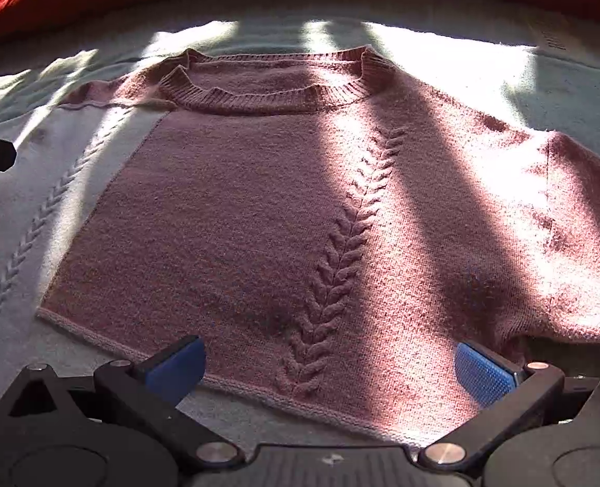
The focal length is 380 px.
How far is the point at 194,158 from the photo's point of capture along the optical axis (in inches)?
10.36

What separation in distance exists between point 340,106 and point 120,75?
281 millimetres

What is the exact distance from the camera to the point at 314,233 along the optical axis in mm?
215

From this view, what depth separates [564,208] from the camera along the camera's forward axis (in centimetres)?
20.8

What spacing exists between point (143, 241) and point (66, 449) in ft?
0.616

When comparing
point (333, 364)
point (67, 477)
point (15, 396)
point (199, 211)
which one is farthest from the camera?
point (199, 211)

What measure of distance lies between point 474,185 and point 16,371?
318 mm

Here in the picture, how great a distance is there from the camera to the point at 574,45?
0.350m

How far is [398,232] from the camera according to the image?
212 millimetres

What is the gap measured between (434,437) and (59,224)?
0.912ft

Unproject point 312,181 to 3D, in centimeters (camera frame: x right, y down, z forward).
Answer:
(0.8, -3.9, 23.9)

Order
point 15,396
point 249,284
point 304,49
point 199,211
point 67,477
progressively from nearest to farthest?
point 67,477 < point 15,396 < point 249,284 < point 199,211 < point 304,49

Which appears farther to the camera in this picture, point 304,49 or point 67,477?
point 304,49

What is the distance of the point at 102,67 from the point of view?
1.370ft

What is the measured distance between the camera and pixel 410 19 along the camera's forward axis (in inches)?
15.03

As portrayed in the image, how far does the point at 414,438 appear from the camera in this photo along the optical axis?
5.99 inches

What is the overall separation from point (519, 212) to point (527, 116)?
12.7cm

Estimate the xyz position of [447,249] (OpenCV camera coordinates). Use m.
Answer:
(0.081, 0.003, 0.203)

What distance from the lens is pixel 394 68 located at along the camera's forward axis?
0.286m

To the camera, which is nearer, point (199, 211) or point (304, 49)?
point (199, 211)

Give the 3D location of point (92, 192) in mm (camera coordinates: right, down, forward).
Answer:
(-157, -39, 262)

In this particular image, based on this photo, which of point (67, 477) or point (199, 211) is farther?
point (199, 211)

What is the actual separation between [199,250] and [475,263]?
0.506 feet
